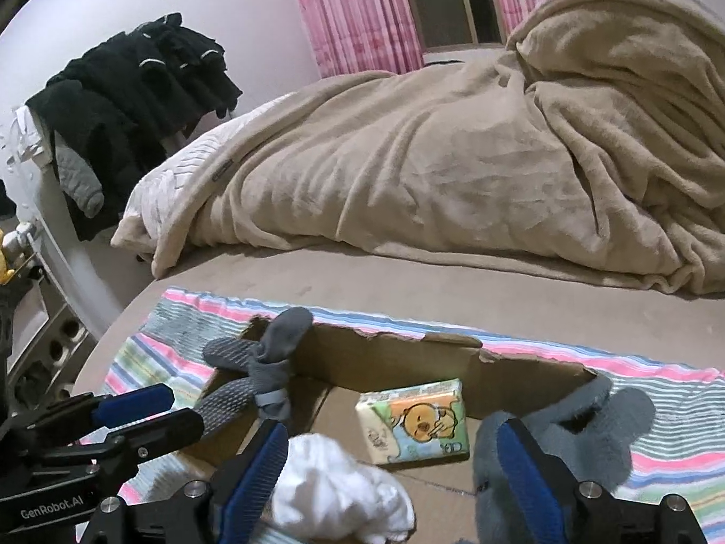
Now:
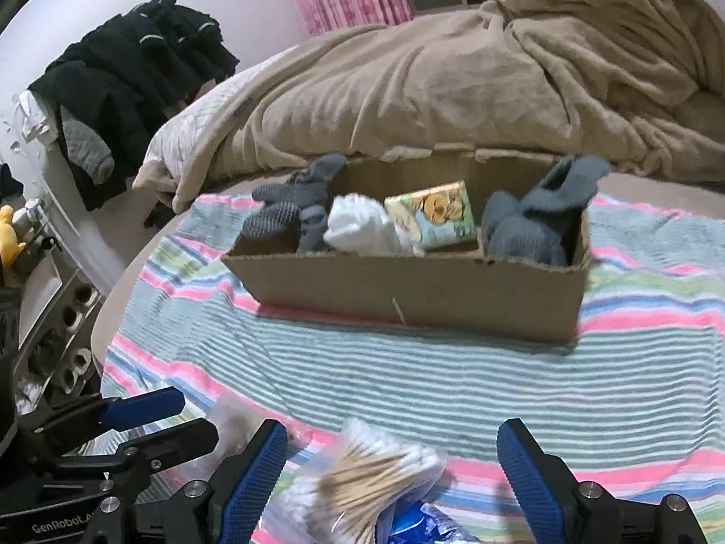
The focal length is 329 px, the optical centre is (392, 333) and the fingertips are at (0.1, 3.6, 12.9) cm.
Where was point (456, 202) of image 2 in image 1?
[446, 418]
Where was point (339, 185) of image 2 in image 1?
[306, 352]
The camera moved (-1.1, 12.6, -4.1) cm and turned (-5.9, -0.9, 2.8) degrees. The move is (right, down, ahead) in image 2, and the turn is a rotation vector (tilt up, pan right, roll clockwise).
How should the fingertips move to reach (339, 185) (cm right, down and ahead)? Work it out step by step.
In image 1: (306, 352)
Lens distortion: too large to triangulate
Depth: about 27.6 cm
Right of the camera: about -4.8 cm
Down from the camera: about -13.5 cm
From the fingertips = (right, down, depth) - fingertips = (-4.8, -13.5, 27.6) - (0.1, 3.6, 12.9) = (-4.9, -17.1, 14.7) cm
Between the fingers? no
